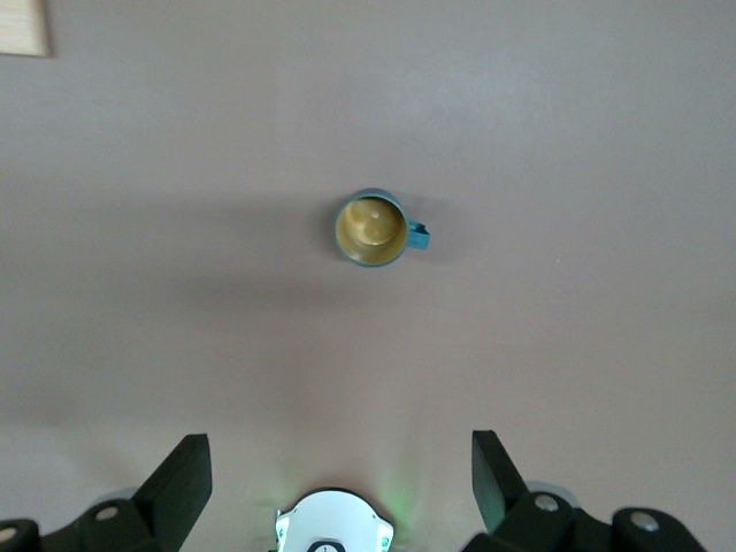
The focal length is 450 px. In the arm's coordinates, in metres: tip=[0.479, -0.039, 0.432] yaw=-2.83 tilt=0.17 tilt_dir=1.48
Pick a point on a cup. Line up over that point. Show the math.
Cup: at (374, 230)
Going straight down, the gripper lands at: (380, 235)
Error right in the picture ≈ -0.008 m
Error up in the picture ≈ 0.007 m
Picture right, in the arm's axes = (cos(yaw), sin(yaw)) = (cos(-2.83), sin(-2.83)) = (-0.952, -0.307)
Picture up, in the arm's axes = (-sin(yaw), cos(yaw)) = (0.307, -0.952)
Move = error right × picture right + error up × picture up = -0.008 × (-0.952, -0.307) + 0.007 × (0.307, -0.952) = (0.010, -0.004) m
New position = tip + move = (0.479, -0.039) + (0.010, -0.004) = (0.489, -0.043) m
Length of the move = √(0.010² + (-0.004)²) = 0.011 m
Lined up before the move (within 0.02 m)? 0.011 < 0.02, so yes
